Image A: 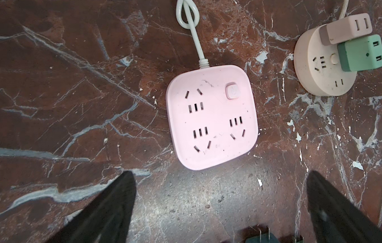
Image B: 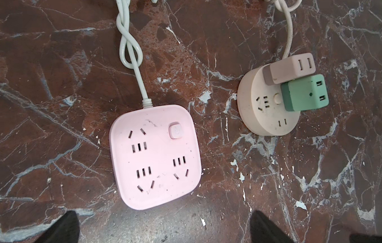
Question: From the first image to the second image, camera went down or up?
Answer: up

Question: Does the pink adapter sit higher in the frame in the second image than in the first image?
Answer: no

